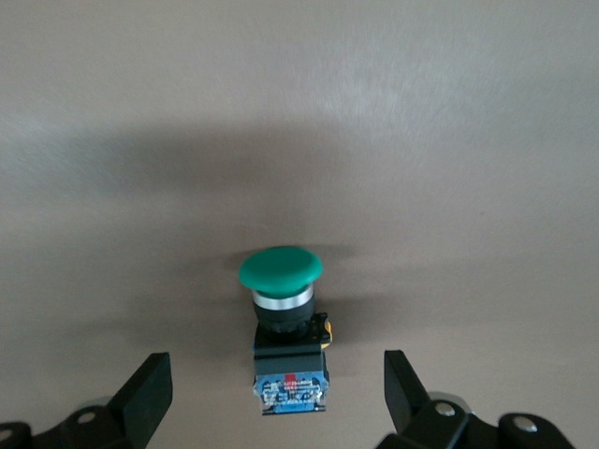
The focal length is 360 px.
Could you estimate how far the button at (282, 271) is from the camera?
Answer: Around 6.6 inches
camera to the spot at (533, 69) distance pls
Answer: Around 6.5 inches
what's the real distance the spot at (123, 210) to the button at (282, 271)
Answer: Around 3.4 inches
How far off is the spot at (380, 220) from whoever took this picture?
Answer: Around 7.2 inches
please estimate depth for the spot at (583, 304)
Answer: Around 7.7 inches
